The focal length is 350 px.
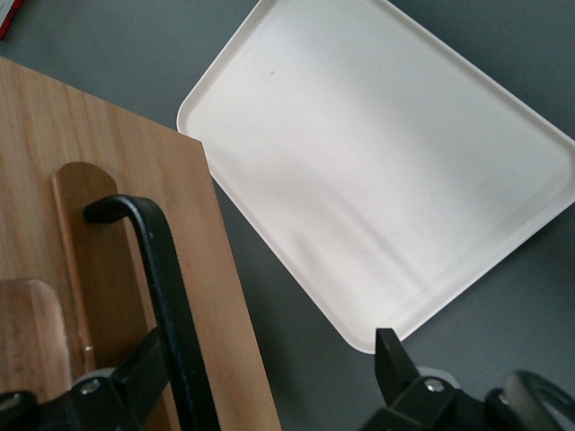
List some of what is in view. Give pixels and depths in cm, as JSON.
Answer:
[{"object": "handle", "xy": [166, 286], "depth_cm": 11.8}]

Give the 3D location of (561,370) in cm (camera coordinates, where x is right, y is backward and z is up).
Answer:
(22.8, -29.1, -13.1)

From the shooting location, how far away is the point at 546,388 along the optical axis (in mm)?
92

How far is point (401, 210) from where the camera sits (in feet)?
1.135

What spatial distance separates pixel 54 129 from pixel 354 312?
1.003ft

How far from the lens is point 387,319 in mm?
348

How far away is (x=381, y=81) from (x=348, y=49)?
2.11 inches

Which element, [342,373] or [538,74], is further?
[342,373]

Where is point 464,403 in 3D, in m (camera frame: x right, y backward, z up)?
(0.047, -0.093, -0.051)

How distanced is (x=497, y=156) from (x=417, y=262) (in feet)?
0.399

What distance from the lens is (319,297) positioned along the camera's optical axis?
376 millimetres

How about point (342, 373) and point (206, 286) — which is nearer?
point (206, 286)

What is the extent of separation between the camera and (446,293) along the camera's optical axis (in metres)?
0.326

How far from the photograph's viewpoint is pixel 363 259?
0.359 m

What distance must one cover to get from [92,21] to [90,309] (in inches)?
23.19

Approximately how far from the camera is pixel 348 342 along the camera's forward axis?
1.168ft

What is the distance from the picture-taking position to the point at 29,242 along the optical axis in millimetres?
117

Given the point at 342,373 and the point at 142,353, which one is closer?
the point at 142,353
